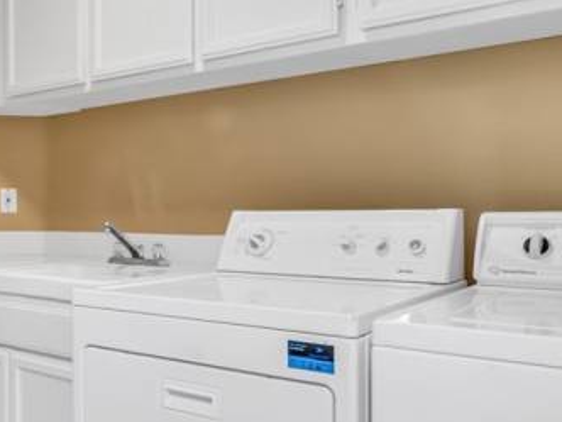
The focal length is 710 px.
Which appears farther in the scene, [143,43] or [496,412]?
[143,43]

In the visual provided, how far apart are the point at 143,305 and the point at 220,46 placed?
841mm

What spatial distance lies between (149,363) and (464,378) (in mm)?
658

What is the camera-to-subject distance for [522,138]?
181cm

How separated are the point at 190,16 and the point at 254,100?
384 millimetres

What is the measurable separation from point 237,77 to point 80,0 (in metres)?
0.63

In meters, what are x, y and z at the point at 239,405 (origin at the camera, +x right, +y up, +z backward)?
(-0.08, -0.36, -1.30)

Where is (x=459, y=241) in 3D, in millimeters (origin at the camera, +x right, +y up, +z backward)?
(419, -73, -1695)

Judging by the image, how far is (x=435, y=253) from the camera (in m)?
1.66

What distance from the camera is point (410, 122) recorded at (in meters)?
1.99

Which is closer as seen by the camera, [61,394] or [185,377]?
[185,377]

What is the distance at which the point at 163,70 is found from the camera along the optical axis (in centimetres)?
213

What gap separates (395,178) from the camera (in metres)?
2.01

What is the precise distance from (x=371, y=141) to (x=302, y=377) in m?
0.99

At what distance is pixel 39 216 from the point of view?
309cm

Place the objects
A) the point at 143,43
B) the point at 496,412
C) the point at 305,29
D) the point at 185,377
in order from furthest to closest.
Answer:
the point at 143,43
the point at 305,29
the point at 185,377
the point at 496,412

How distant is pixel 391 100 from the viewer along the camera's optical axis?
203cm

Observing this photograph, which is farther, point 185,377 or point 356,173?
point 356,173

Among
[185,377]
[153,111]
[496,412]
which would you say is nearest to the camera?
[496,412]

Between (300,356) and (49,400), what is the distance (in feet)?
3.51

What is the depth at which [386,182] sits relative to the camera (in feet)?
6.66

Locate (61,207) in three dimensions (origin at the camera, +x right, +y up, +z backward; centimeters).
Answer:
(-95, 1, -302)

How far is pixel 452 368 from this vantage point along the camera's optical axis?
1093 mm
